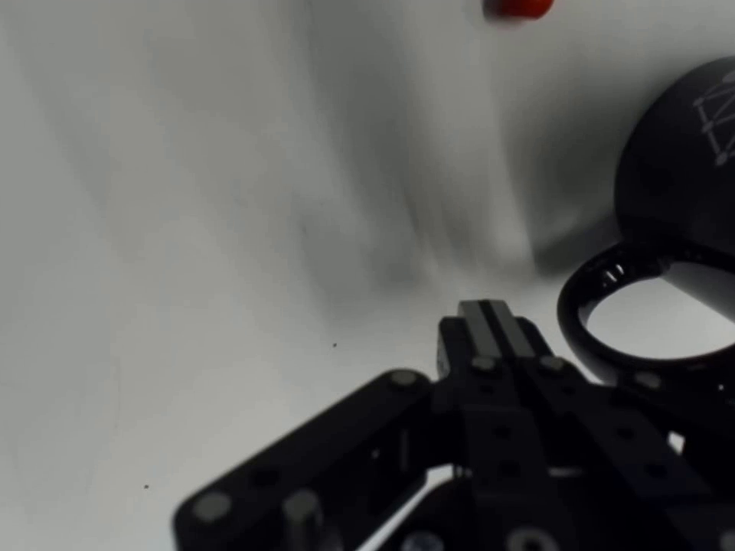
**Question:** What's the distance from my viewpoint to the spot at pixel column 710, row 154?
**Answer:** 15.6 cm

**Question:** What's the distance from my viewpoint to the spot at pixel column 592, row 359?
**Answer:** 16.0 cm

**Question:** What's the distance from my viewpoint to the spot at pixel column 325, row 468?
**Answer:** 9.2 cm

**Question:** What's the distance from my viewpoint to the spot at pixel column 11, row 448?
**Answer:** 22.5 cm

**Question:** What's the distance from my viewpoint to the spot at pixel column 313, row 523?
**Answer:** 8.5 cm

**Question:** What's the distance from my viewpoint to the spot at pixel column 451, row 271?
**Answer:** 20.9 cm

